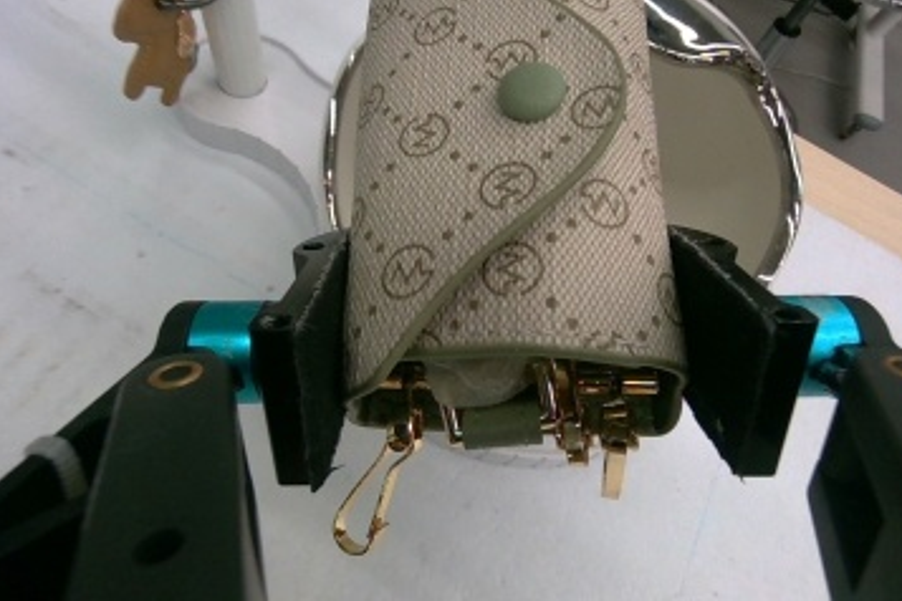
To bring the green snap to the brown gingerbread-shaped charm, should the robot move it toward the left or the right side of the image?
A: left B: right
A

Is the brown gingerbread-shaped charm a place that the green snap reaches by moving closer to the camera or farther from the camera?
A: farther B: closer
A

